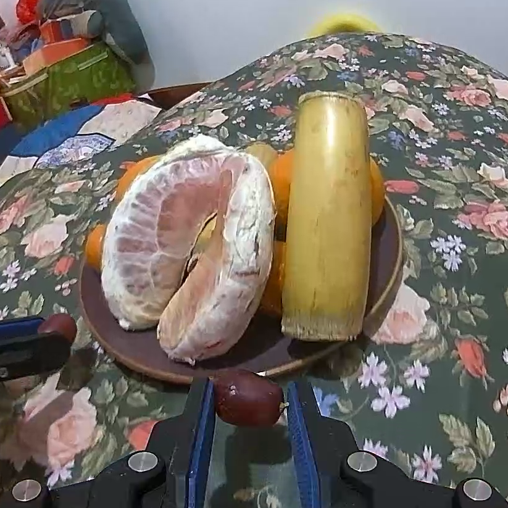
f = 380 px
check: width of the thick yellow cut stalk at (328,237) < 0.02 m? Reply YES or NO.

NO

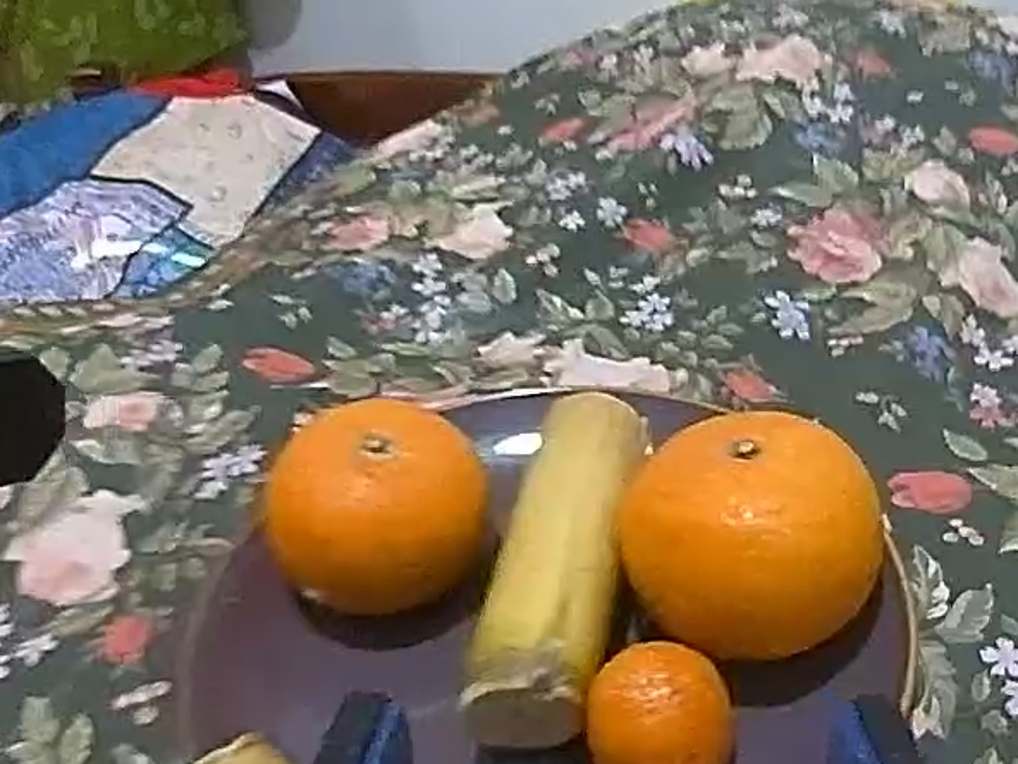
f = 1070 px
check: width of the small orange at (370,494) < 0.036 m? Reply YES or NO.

NO

